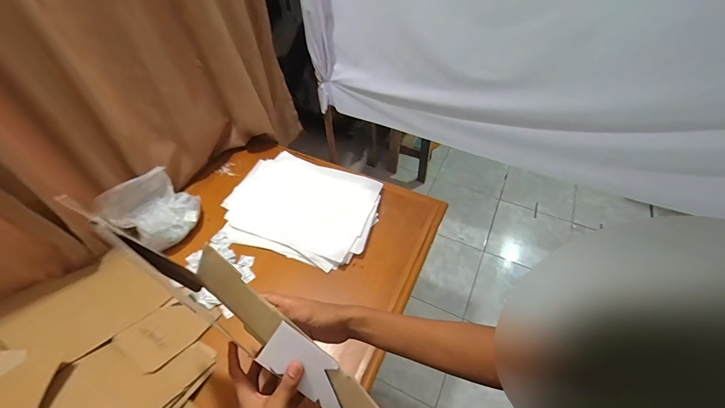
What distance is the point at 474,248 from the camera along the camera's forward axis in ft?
5.850

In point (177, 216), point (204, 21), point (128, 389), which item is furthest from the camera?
point (177, 216)

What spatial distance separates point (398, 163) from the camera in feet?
6.936

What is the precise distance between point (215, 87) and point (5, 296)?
2.314ft

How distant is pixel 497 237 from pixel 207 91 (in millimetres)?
1581

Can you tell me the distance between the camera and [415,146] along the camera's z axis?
1.951 metres

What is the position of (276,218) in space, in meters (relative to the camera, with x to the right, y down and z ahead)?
(-0.247, 0.040, 0.953)

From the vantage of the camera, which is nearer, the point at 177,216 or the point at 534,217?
the point at 177,216

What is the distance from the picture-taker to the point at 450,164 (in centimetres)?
208.8

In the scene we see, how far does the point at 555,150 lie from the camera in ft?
3.695

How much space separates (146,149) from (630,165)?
4.763 ft

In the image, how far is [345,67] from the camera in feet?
4.160

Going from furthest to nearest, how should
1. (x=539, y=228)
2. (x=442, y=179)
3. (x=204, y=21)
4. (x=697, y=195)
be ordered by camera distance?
(x=442, y=179) → (x=539, y=228) → (x=697, y=195) → (x=204, y=21)

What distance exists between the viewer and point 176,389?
67.4cm

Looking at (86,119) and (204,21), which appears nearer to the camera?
(86,119)

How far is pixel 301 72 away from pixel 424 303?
1630 millimetres

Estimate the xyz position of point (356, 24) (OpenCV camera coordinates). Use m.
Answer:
(-0.021, -0.641, 1.181)

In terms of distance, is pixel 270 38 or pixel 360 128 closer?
pixel 270 38

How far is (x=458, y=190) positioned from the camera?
2.133 meters

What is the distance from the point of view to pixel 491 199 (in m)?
2.009

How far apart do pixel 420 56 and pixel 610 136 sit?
64.1 centimetres

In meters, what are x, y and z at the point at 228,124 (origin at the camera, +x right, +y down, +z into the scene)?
(-0.442, -0.263, 1.090)

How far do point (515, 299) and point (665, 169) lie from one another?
92.1cm
